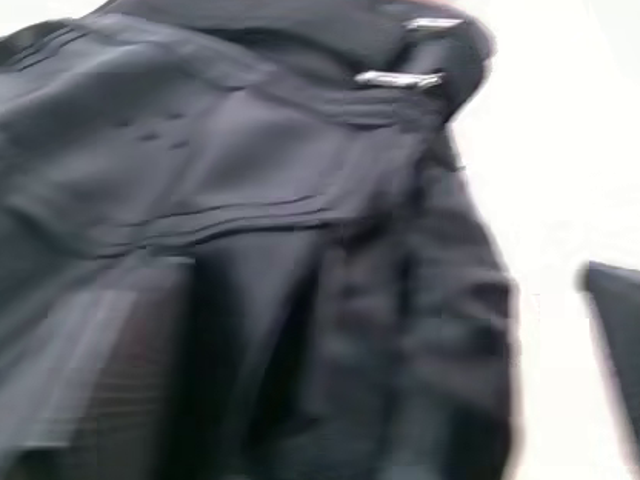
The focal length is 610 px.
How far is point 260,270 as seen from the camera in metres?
0.099

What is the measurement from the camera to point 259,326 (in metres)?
0.095

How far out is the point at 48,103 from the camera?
0.110m

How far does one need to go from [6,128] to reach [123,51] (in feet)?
0.099

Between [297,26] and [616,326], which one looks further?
[297,26]

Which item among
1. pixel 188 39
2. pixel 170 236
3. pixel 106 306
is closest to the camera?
pixel 106 306

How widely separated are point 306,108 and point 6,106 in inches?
2.33

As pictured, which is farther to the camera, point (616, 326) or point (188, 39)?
point (188, 39)

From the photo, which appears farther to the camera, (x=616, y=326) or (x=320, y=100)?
(x=320, y=100)

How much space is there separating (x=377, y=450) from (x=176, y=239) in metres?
0.047

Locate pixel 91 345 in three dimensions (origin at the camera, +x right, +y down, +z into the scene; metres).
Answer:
(-0.025, 0.011, 0.065)

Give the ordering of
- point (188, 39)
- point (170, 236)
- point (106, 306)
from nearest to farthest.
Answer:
point (106, 306) < point (170, 236) < point (188, 39)

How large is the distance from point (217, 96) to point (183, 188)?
0.029 meters

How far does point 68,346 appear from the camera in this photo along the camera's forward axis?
6.5 centimetres

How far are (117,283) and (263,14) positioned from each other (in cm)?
9.2

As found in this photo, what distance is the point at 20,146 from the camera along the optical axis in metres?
0.114

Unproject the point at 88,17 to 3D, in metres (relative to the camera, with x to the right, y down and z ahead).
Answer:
(-0.055, -0.053, 0.142)

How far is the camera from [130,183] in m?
0.108

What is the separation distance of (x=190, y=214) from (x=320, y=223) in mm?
23

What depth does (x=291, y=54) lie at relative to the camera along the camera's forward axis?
0.475 feet

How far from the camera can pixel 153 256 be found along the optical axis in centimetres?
9.8

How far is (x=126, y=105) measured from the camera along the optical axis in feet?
0.393

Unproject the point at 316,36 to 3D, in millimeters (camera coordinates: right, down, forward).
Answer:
(-1, -49, 146)
